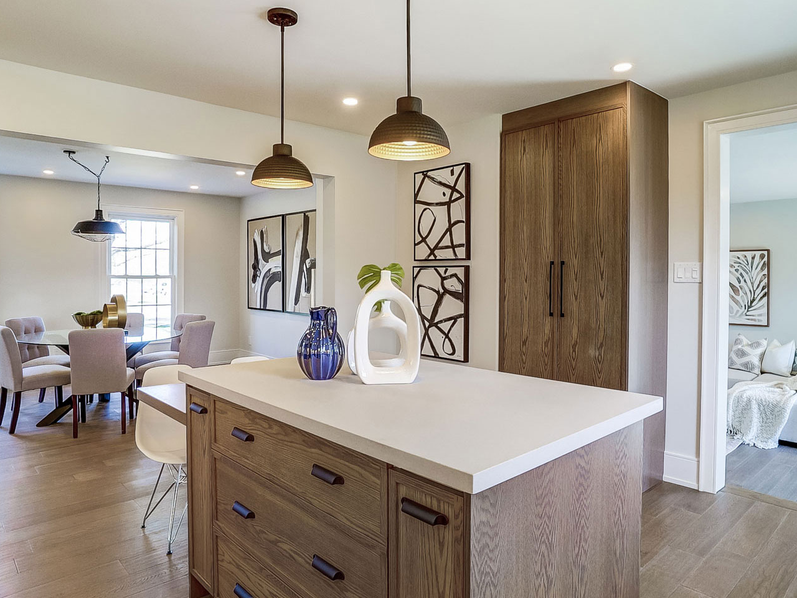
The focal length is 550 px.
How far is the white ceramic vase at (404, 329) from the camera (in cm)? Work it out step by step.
Edges: (388, 269), (380, 384)
Actual size ~ 38.6 cm
Apparent size = sqrt((388 - 380)**2 + (384 - 269)**2) = 115 px
Distance = focal length * actual size / apparent size = 550 * 38.6 / 115 = 184.6 cm
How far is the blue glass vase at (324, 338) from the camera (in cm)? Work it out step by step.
Edges: (320, 306), (319, 380)
Actual size ~ 26.1 cm
Apparent size = sqrt((320 - 319)**2 + (380 - 306)**2) = 74 px
Distance = focal length * actual size / apparent size = 550 * 26.1 / 74 = 194.0 cm
